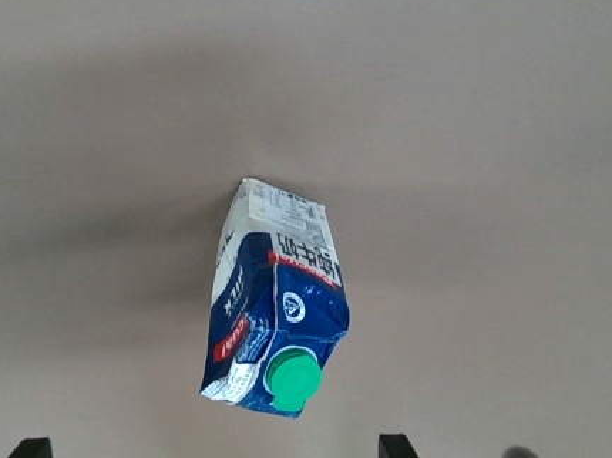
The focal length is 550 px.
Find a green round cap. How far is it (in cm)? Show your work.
Position in the image: (295, 373)
Edge pixels: (293, 347), (293, 411)
Span in pixels = 411 − 347 = 64 px
Physical span ≈ 3.8 cm
Distance from the camera = focal length × physical span ÷ span in pixels = 550 × 3.8 ÷ 64 = 32.7 cm
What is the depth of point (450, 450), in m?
0.61
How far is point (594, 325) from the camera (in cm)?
53.5
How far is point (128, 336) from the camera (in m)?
0.54
